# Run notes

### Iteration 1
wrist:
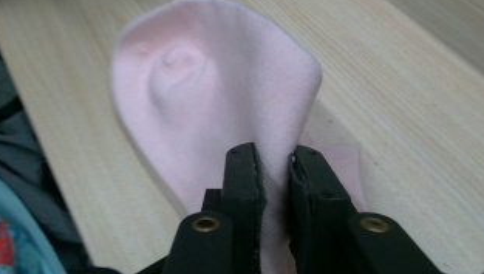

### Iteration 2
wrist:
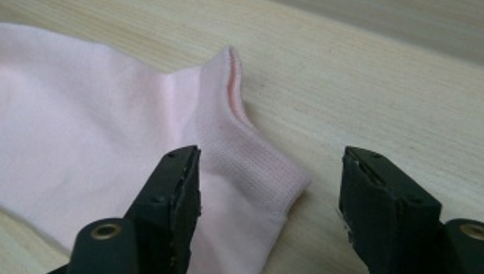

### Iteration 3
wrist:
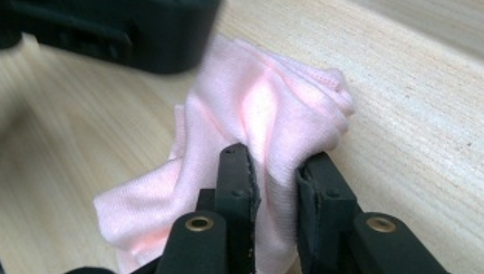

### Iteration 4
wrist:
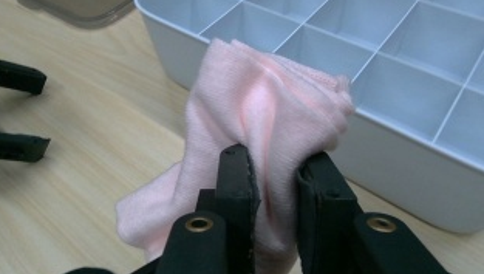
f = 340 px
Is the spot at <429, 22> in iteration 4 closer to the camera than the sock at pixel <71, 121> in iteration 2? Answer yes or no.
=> no
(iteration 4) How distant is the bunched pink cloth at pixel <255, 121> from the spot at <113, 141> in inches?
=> approximately 8.7 inches
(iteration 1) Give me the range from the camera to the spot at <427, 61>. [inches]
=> approximately 6.5 inches
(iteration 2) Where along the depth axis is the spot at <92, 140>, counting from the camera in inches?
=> approximately 5.6 inches
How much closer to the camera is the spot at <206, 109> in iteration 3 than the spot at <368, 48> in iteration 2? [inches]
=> 1.8 inches
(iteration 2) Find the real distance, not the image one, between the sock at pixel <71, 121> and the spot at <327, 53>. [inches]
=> approximately 4.5 inches
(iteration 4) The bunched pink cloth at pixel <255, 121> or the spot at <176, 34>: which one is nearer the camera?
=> the bunched pink cloth at pixel <255, 121>
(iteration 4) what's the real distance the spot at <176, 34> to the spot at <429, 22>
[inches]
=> approximately 8.3 inches
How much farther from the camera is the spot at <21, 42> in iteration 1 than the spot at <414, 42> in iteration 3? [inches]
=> 2.8 inches
